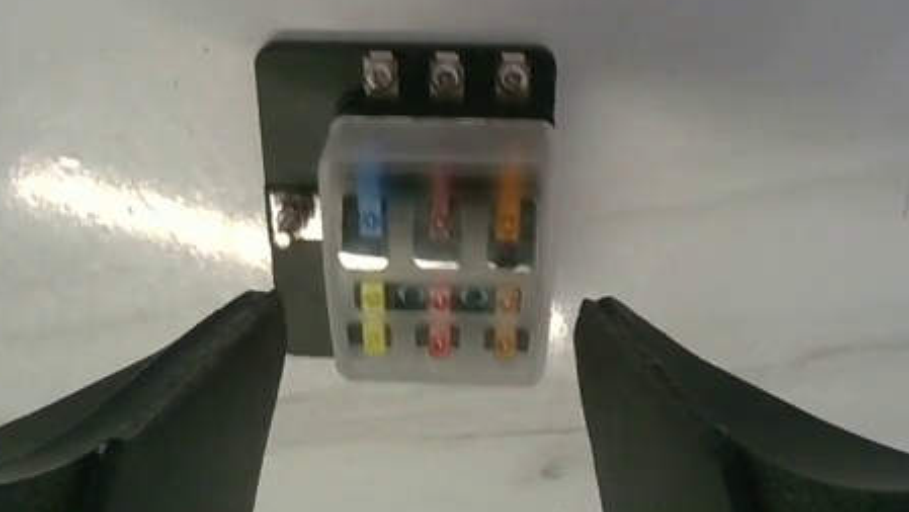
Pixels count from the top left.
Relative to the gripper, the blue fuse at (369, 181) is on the left.
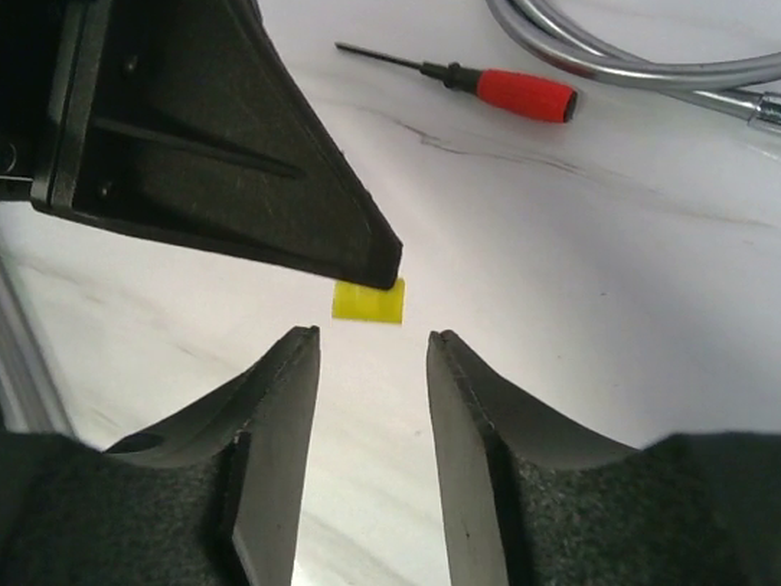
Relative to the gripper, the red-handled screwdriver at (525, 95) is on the right.
